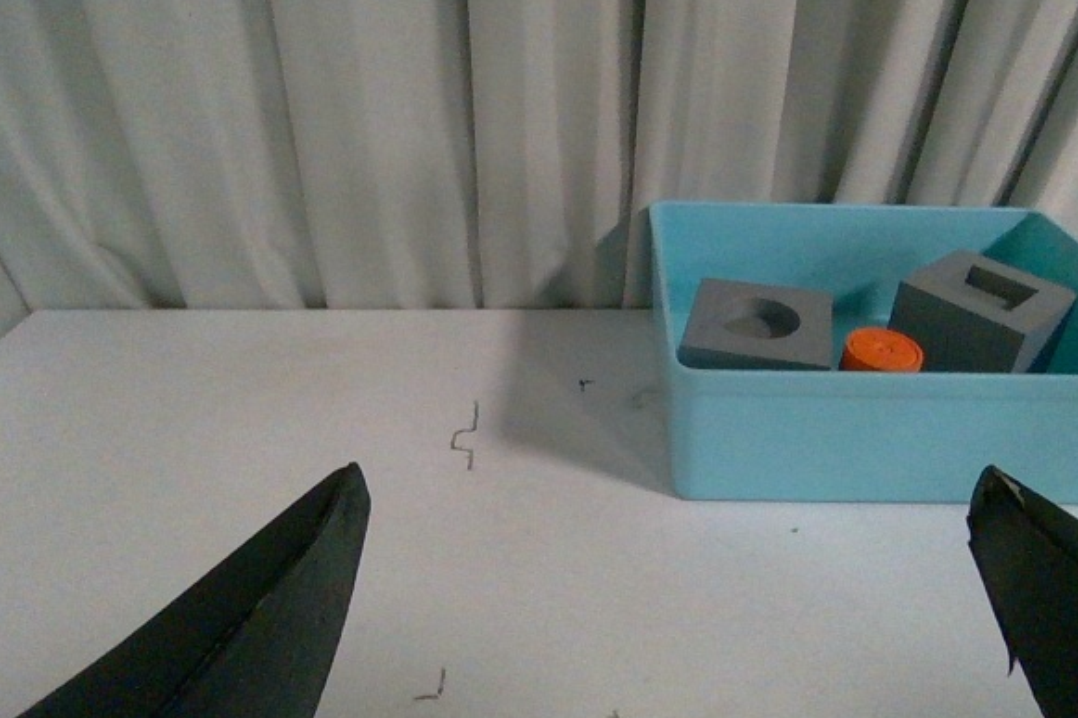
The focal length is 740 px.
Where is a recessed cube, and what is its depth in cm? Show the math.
Pixel: (744, 325)
Edge pixels: (687, 323), (832, 323)
Span in the image = 832 - 687 = 145 px
Physical span ≈ 9.2 cm
Depth = focal length * physical span / span in the image = 740 * 9.2 / 145 = 47.0 cm
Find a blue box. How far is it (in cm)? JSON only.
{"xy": [934, 446], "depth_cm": 42.5}
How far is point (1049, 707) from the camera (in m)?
0.085
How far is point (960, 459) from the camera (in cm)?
43.2
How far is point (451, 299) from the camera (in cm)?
64.6
